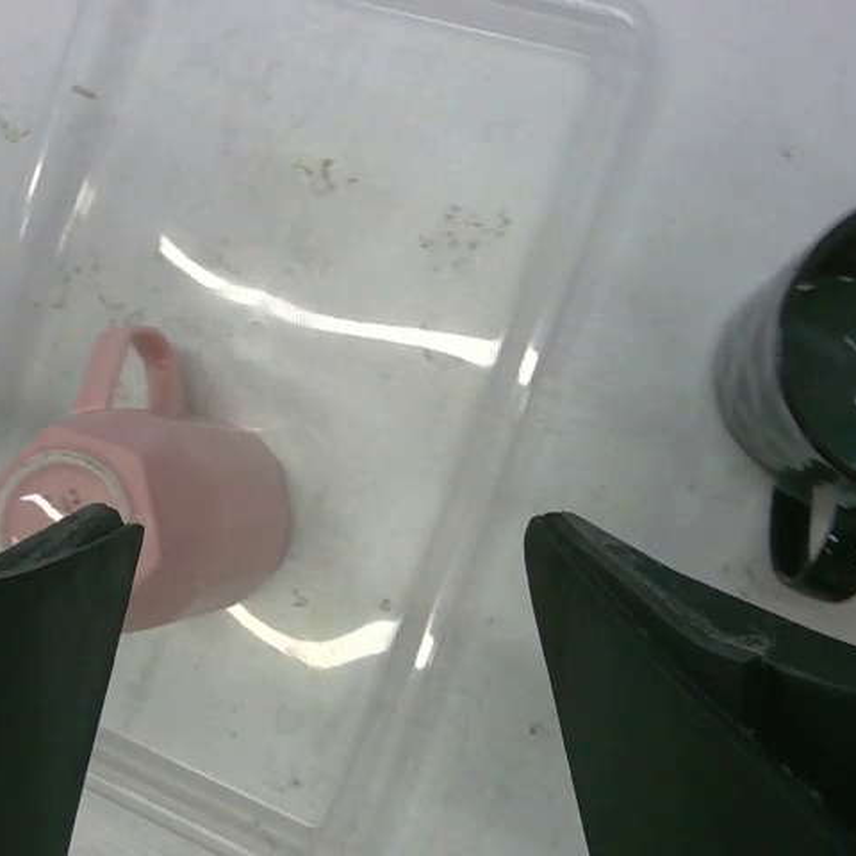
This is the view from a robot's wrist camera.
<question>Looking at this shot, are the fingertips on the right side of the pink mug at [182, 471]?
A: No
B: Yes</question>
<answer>B: Yes</answer>
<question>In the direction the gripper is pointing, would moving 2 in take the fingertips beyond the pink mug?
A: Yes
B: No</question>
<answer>B: No</answer>
